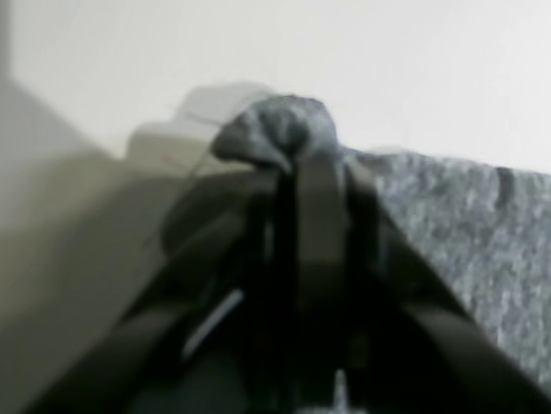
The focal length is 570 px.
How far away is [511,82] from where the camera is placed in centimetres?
15.6

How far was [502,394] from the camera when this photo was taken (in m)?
0.06

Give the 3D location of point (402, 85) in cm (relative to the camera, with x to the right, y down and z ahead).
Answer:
(3.3, -3.1, 14.7)

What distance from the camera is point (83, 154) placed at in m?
0.13

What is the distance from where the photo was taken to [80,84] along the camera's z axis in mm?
128

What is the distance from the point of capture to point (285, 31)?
0.464 ft

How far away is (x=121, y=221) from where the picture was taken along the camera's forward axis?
12.7cm

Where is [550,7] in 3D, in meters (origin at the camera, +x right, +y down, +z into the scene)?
(0.079, -0.057, 0.163)

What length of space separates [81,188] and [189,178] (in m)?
0.02

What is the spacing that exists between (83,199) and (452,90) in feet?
0.32

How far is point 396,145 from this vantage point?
0.14 m

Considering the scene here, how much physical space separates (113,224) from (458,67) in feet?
0.32

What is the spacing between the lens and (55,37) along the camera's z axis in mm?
128

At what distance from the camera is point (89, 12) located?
0.427 ft

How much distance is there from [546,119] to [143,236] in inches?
4.46

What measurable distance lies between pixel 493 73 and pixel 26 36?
4.55 inches

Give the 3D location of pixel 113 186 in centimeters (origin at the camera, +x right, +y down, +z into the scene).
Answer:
(-3.5, -0.4, 12.7)

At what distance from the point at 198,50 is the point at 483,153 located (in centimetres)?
7.7
